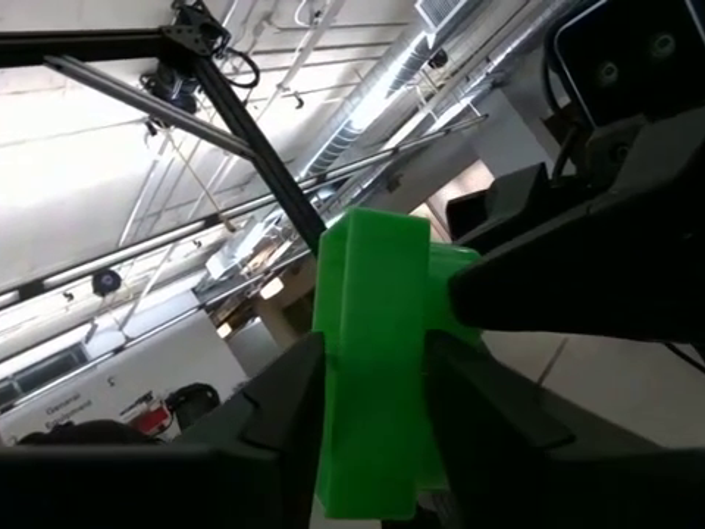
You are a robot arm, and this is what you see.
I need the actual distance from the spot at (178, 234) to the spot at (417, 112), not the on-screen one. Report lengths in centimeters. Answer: It's about 303.8 cm.
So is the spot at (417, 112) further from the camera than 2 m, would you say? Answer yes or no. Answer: Yes.
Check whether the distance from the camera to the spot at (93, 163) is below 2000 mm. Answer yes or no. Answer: No.
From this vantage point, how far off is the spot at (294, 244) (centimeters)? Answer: It's 513.8 cm away.
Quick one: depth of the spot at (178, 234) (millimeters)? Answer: Approximately 3118 mm.
